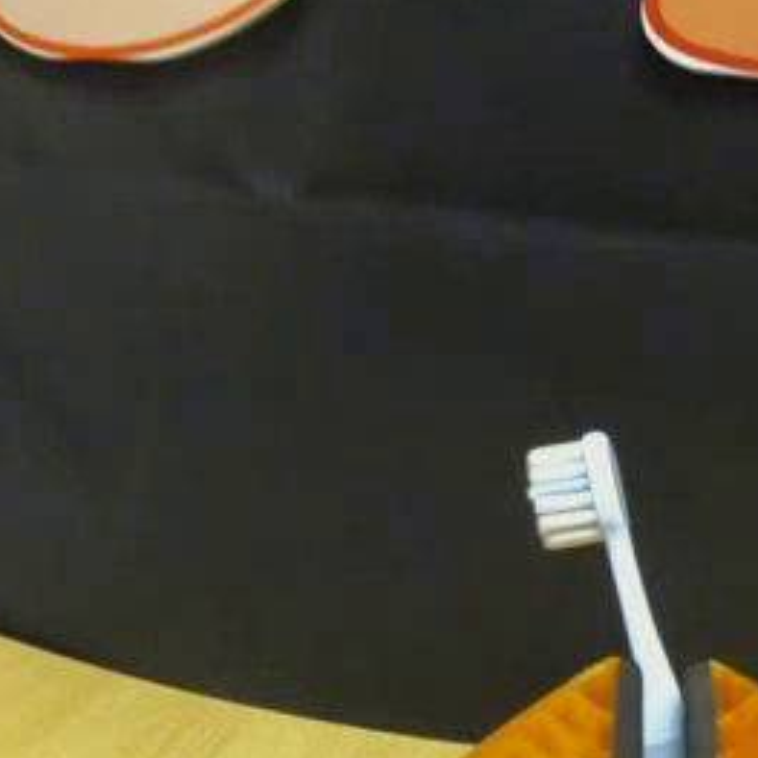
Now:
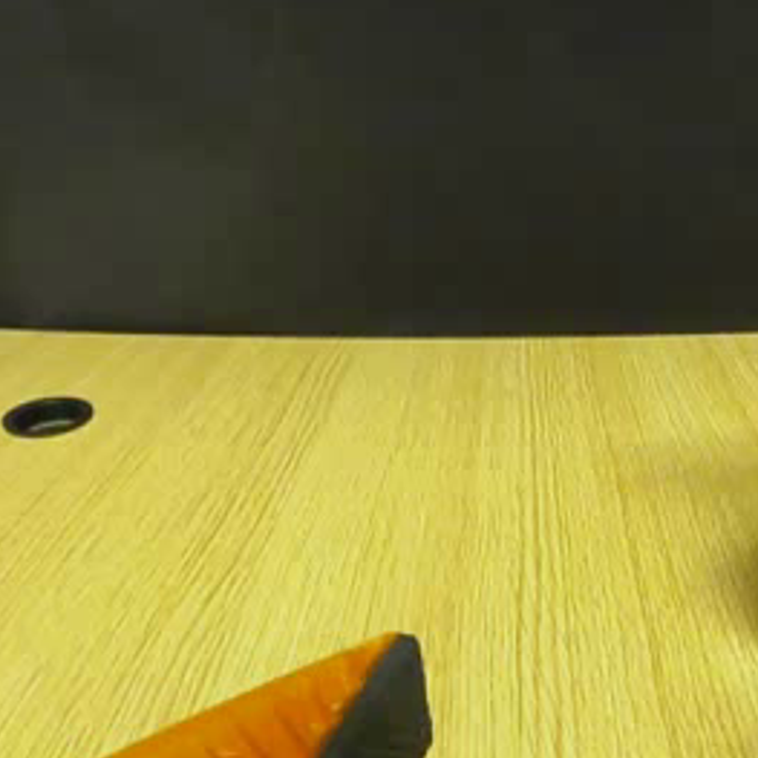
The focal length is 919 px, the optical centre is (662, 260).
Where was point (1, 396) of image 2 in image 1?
out of view
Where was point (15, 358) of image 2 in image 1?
out of view
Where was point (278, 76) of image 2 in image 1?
[160, 414]
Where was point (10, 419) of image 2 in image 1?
out of view
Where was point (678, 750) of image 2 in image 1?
out of view
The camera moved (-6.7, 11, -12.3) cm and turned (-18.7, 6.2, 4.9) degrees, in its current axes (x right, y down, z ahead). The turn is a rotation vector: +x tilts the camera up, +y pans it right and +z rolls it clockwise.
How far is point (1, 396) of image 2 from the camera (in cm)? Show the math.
In image 1: out of view, so can't triangulate
Depth ~ 47.3 cm
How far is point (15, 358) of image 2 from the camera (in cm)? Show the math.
In image 1: out of view, so can't triangulate
Depth ~ 53.4 cm
